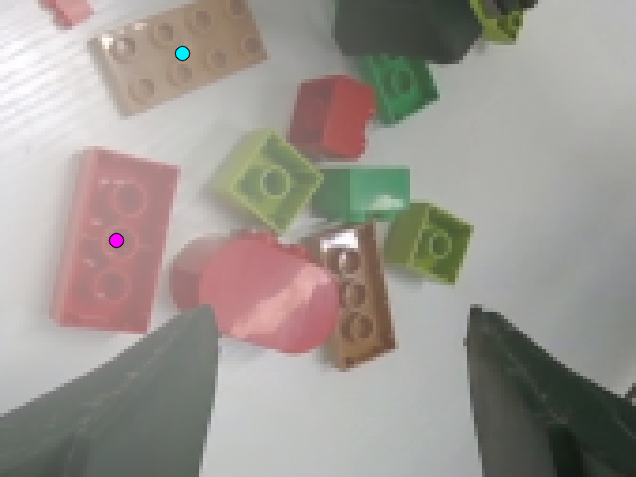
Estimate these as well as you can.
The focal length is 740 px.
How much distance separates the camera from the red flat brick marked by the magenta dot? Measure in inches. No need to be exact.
about 11 inches

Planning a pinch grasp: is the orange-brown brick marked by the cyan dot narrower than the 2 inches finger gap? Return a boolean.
true

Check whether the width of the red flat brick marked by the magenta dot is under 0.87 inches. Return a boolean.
false

